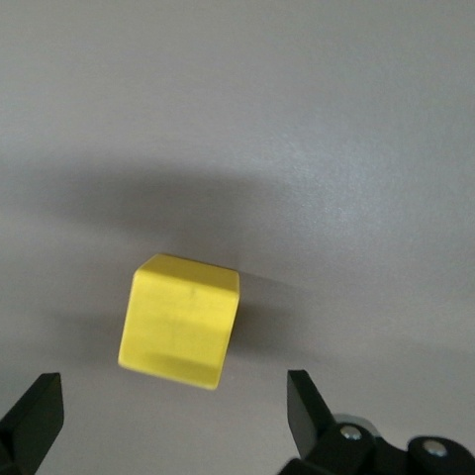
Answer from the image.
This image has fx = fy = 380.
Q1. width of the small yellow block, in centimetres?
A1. 4.9

